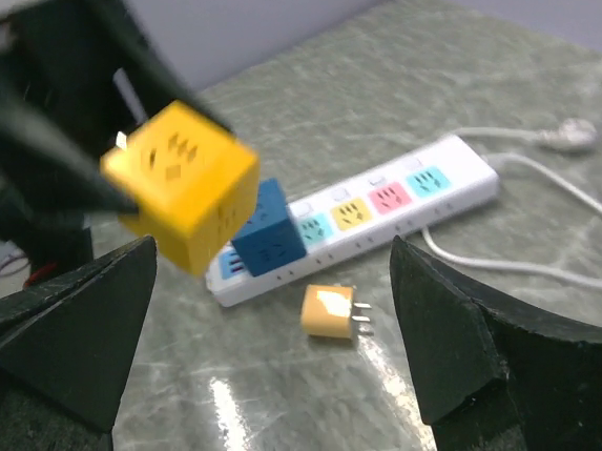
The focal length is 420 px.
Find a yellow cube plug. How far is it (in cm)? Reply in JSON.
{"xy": [189, 175], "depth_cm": 19.9}
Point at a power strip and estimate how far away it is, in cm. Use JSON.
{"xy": [439, 180], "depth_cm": 41.1}
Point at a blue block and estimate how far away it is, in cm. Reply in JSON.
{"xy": [269, 243], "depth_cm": 37.1}
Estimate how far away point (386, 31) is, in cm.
73.5
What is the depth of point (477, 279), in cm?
36.9
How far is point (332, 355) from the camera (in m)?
0.357
